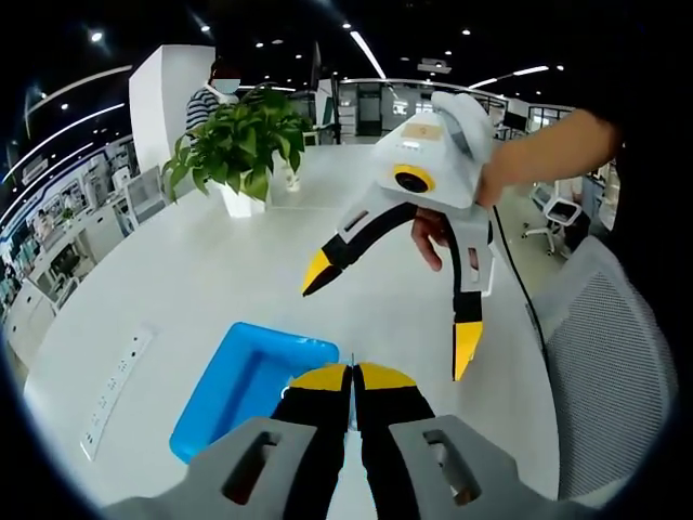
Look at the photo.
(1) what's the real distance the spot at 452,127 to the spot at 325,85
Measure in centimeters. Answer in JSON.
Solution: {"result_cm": 195.7}
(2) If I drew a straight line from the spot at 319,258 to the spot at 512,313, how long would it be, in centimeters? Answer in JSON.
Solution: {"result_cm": 28.9}
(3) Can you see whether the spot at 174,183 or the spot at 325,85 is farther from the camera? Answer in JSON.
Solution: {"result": "spot at 325,85"}
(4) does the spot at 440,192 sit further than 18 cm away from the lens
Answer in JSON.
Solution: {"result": false}
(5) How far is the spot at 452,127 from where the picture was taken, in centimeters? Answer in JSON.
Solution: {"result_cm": 11.5}
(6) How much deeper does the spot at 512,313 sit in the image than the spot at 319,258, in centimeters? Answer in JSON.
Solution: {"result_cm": 6.0}
